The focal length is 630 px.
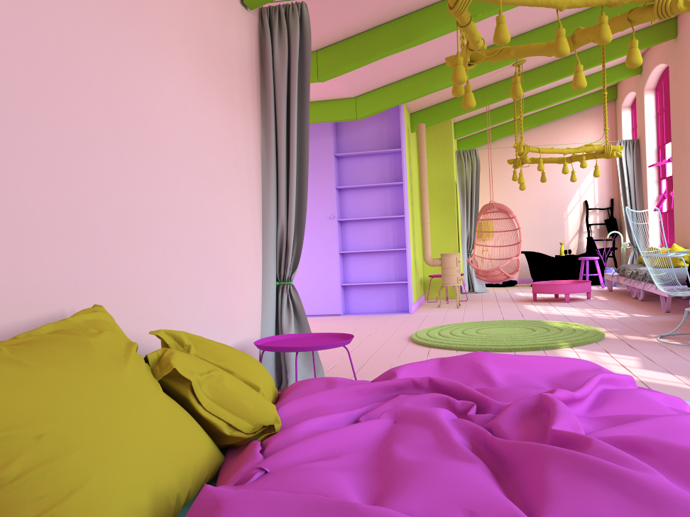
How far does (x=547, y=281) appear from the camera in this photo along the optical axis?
10.2 m

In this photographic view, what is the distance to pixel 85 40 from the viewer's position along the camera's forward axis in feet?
8.25

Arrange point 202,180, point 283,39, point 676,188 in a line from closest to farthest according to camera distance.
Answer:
point 202,180 → point 283,39 → point 676,188

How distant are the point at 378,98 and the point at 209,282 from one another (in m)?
5.22

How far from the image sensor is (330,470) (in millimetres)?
1659

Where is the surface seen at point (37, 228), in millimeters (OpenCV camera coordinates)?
(-1062, -105, 2187)

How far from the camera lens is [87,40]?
253 centimetres

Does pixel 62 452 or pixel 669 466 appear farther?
pixel 669 466

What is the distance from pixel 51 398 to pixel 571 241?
13.4 m

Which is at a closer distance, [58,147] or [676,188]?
[58,147]

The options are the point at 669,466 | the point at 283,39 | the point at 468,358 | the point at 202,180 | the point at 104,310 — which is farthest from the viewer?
the point at 283,39

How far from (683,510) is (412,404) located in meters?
1.02

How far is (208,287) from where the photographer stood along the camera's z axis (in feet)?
11.6

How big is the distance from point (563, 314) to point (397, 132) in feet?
11.3

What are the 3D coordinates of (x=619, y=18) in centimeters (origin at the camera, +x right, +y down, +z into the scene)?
(178, -156, 410)

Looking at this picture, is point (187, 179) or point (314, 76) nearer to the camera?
point (187, 179)

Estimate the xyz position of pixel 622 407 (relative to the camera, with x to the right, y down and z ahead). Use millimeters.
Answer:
(967, 520, 2182)

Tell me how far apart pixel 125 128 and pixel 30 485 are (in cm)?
177

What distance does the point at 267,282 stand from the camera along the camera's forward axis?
14.5 ft

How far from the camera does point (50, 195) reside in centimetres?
226

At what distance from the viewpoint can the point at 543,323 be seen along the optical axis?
6.88m

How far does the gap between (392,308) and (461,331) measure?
269 centimetres

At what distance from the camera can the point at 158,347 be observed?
2954 millimetres
